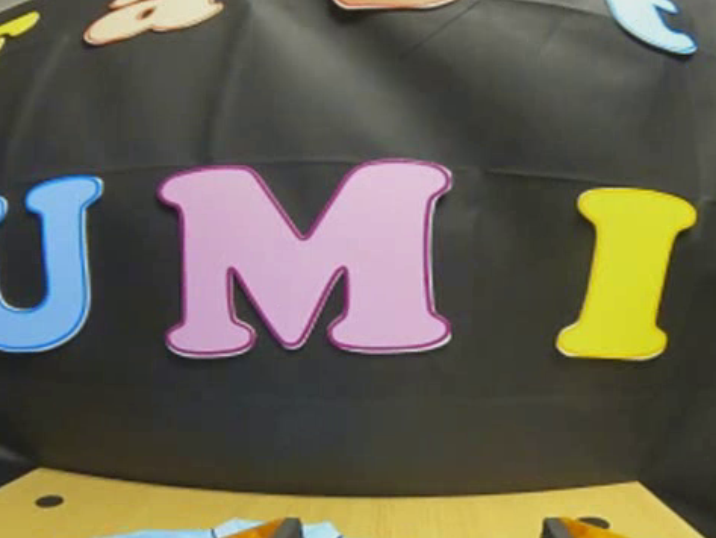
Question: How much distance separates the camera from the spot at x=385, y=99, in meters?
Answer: The camera is 0.54 m from the spot at x=385, y=99.

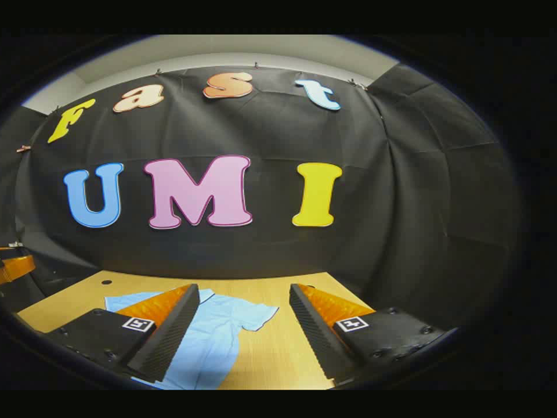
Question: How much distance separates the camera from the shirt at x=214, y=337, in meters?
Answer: The camera is 0.31 m from the shirt at x=214, y=337.

